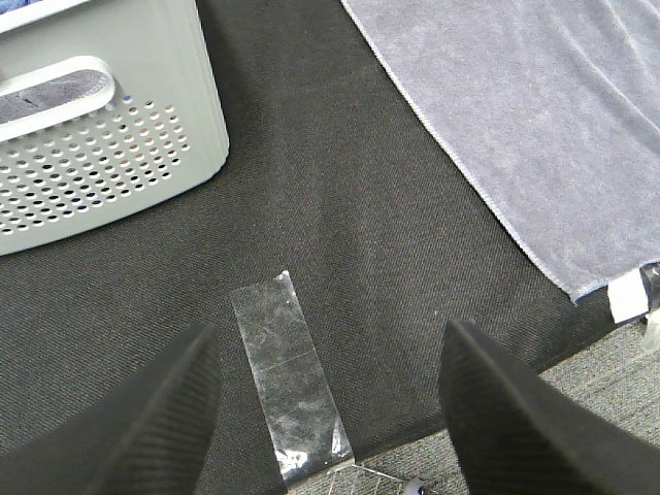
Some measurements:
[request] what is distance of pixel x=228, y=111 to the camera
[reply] That's 44.7 centimetres.
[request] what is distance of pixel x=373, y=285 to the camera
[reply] That's 36.6 centimetres.
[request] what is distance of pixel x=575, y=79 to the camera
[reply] That's 45.8 centimetres.
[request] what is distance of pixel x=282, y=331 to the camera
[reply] That's 35.0 centimetres.
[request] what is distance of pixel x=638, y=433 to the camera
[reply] That's 102.7 centimetres.
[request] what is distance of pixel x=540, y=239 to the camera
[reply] That's 38.1 centimetres.
